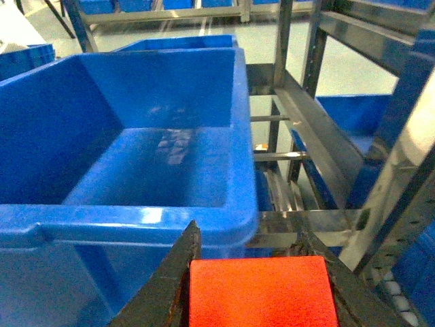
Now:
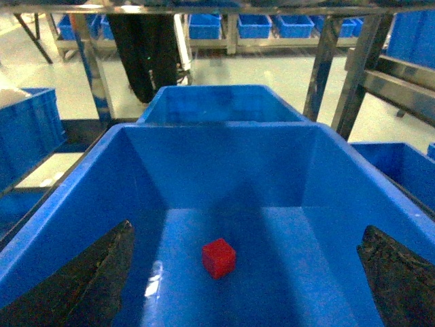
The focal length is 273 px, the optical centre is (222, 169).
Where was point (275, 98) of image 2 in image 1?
[233, 41]
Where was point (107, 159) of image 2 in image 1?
[55, 71]
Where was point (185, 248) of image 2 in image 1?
[125, 149]
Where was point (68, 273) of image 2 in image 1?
on the gripper
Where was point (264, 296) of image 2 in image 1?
[171, 175]
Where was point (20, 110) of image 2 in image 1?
[18, 58]
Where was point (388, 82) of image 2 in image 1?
[335, 19]
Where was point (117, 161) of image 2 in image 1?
[69, 77]
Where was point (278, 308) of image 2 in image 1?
[177, 181]
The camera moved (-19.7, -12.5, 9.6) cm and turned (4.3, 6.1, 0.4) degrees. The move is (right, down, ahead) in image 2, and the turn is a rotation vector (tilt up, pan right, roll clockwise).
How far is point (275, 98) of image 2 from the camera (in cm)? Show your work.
Match in image 1: (233, 41)
Lens distortion: small
Without the rotation = (233, 41) rotated by (-4.3, -6.1, -0.4) degrees = (203, 65)
Shift in x = 203 − 275 = -72 px
Pixels from centre = 203 − 222 = -19 px
Depth = (focal length × move right − pixels from centre × move ahead) ÷ shift = (273 × (-19.7) − (-19) × 9.6) ÷ (-72) = (-5378.1 − (-182.4)) ÷ (-72) = -5195.7 ÷ (-72) = 72.2 cm
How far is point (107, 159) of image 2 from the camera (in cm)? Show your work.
Match in image 1: (55, 71)
Lens distortion: small
Without the rotation = (55, 71) rotated by (-4.3, -6.1, -0.4) degrees = (16, 89)
Shift in x = 16 − 107 = -91 px
Pixels from centre = 16 − 222 = -206 px
Depth = (focal length × move right − pixels from centre × move ahead) ÷ shift = (273 × (-19.7) − (-206) × 9.6) ÷ (-91) = (-5378.1 − (-1977.6)) ÷ (-91) = -3400.5 ÷ (-91) = 37.4 cm
